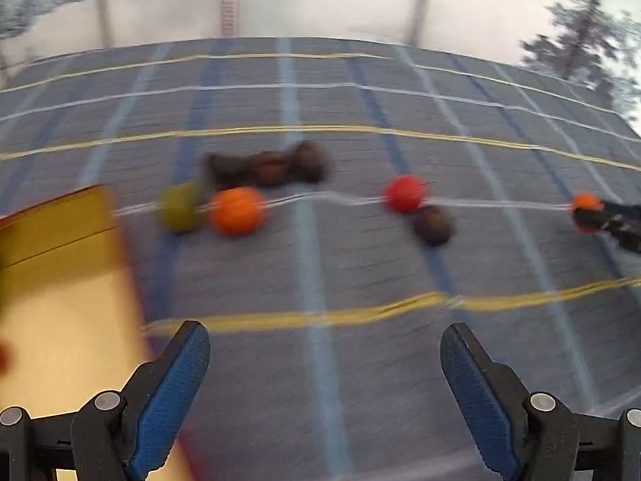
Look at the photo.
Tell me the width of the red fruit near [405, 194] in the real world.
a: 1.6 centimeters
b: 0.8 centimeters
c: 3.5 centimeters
c
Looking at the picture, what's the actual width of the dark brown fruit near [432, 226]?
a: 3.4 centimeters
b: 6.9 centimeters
a
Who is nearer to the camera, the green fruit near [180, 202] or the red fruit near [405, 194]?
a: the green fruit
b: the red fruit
a
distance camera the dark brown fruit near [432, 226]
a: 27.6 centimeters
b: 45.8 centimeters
a
